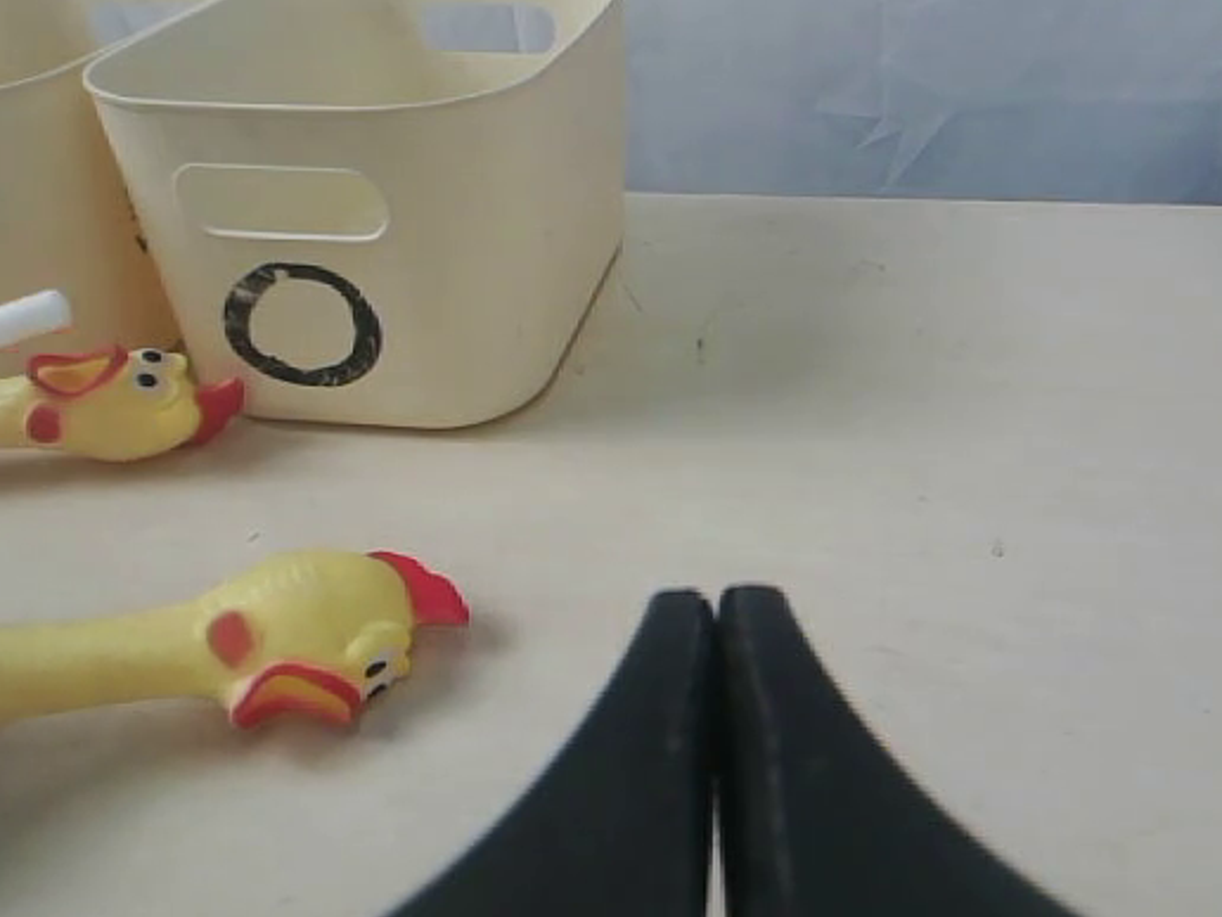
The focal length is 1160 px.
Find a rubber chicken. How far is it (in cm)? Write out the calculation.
Pixel: (117, 404)
Endpoints: (103, 351), (103, 458)
Apparent size = 458 - 351 = 107 px
Actual size: about 4.2 cm
Distance = focal length * actual size / apparent size = 1160 * 4.2 / 107 = 45.5 cm
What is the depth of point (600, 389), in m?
0.515
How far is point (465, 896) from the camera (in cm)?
6.7
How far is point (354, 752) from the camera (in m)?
0.348
